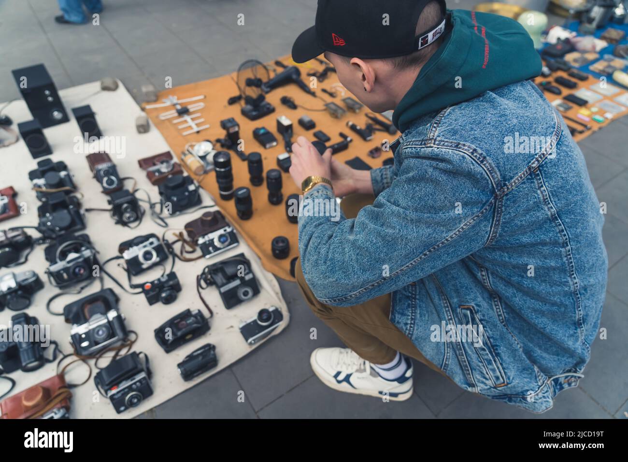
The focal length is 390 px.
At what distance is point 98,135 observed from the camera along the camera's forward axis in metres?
3.12

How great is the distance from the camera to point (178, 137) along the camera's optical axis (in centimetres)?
318

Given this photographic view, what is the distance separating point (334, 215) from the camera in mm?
1374

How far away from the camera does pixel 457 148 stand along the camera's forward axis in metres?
0.96

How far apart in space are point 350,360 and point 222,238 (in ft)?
3.47

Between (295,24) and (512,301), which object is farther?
(295,24)

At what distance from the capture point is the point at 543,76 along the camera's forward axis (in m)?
4.16

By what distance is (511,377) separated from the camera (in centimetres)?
131

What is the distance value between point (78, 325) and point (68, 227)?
728 mm

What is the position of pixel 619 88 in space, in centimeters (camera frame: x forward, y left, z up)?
(400, -312, 146)

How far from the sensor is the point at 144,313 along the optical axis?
6.96 feet

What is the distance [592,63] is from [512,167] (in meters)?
4.59

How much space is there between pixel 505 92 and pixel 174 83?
3.50 metres

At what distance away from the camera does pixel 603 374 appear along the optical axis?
2.00 metres

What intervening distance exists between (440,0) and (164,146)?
2523 mm

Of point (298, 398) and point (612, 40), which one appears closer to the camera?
point (298, 398)

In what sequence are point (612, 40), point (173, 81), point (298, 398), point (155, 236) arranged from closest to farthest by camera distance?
point (298, 398), point (155, 236), point (173, 81), point (612, 40)

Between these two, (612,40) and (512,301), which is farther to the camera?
(612,40)

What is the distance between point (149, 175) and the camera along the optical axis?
2.77 m

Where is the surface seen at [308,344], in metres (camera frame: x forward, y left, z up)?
(2.07, 0.03, -0.60)

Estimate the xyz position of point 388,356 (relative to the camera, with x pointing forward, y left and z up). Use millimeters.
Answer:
(1756, -333, -563)

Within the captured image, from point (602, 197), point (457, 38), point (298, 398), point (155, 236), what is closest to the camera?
point (457, 38)

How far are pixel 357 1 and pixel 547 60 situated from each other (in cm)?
414
